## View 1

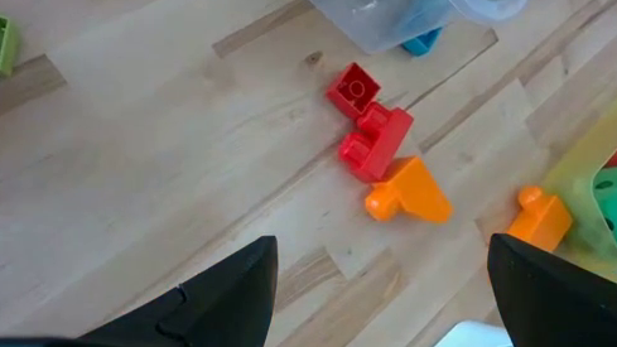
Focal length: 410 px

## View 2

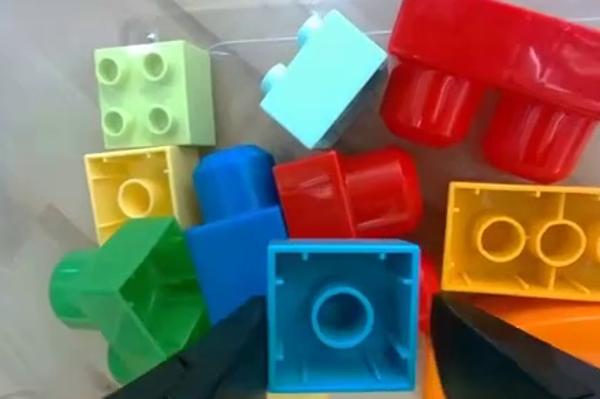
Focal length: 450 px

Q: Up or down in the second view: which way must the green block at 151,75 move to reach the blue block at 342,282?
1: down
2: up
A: 1
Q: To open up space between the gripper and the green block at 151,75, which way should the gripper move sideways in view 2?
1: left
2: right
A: 2
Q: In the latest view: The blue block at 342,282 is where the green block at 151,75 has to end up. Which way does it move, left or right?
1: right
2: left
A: 1
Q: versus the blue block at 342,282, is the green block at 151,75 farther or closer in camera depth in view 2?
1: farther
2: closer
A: 1
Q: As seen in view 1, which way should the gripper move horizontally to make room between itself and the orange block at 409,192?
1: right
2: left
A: 2
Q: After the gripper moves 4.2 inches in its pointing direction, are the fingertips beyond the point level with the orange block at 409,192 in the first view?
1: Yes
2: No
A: 2
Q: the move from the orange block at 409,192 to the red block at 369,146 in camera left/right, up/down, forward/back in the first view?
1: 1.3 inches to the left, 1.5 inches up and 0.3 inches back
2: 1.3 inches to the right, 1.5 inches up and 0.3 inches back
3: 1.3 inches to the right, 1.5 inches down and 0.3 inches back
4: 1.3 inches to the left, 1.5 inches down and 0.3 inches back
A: 1
